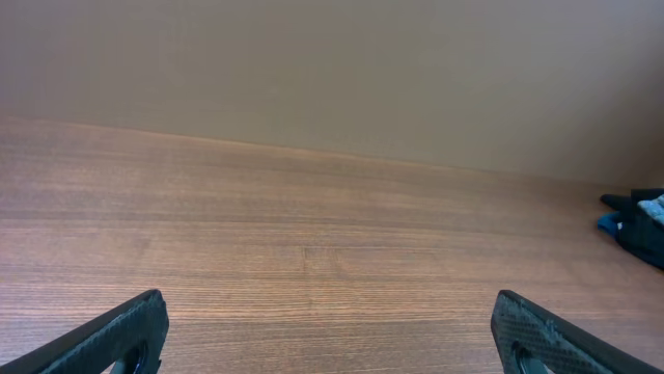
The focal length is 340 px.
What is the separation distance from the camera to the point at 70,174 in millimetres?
415

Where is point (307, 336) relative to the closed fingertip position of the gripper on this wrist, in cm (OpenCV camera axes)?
(-2.1, 9.3, 19.2)

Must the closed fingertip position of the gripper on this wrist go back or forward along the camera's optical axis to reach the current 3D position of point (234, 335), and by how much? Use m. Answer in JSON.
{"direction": "forward", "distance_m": 0.178}

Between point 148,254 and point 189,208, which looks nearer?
point 148,254

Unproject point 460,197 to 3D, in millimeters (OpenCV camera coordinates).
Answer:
(220, 18, 583)

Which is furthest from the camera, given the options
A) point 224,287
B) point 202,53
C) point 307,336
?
point 202,53

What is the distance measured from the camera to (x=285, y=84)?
558 millimetres

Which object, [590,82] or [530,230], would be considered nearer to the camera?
[530,230]

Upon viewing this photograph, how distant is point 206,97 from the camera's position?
0.549m

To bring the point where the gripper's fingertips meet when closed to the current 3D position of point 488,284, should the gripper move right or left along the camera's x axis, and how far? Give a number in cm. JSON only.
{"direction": "right", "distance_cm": 18.5}

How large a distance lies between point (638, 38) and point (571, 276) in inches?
19.01

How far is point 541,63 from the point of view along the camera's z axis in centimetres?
60.5

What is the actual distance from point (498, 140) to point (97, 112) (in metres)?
0.731

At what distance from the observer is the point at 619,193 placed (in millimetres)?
773

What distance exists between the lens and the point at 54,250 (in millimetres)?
309

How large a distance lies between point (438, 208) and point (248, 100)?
1.171 ft

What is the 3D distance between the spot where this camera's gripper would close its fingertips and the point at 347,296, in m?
0.252

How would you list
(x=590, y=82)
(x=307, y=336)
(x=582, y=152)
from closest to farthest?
(x=307, y=336) < (x=590, y=82) < (x=582, y=152)

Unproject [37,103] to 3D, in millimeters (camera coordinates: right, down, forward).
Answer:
(-456, -130, 515)

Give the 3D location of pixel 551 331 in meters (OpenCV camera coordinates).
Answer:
(0.046, 0.031, 0.071)

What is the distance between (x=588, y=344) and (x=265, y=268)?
12.19 inches

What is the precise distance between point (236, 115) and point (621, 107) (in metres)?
0.765

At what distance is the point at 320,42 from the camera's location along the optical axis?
1.740ft

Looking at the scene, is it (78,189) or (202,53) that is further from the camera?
(202,53)

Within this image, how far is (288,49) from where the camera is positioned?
529 millimetres

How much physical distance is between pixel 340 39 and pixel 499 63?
29.0cm

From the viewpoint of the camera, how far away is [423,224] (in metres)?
0.483
